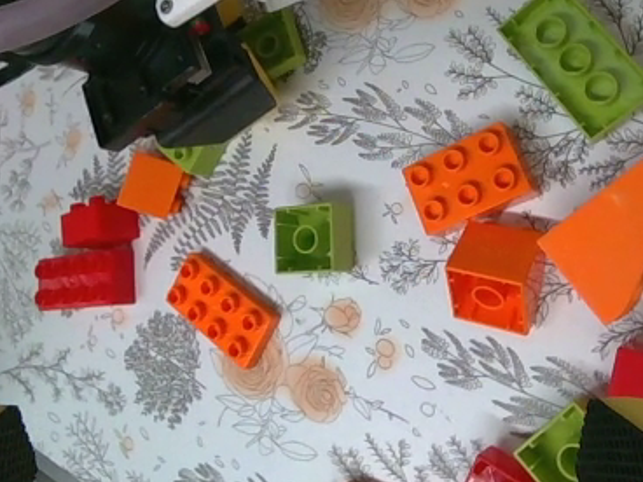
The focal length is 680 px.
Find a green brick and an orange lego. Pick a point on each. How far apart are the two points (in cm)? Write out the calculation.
Green brick: at (556, 35), depth ≈ 28.3 cm
Orange lego: at (605, 245), depth ≈ 24.2 cm
Gap across the image ≈ 8.3 cm
Depth gap = 28.3 - 24.2 = 4.1 cm
Total distance = √(gap across the image² + depth gap²) = √(8.3² + 4.1²) = 9.3 cm
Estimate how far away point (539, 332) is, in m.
0.279
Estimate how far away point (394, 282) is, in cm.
31.5
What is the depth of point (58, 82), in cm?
46.0
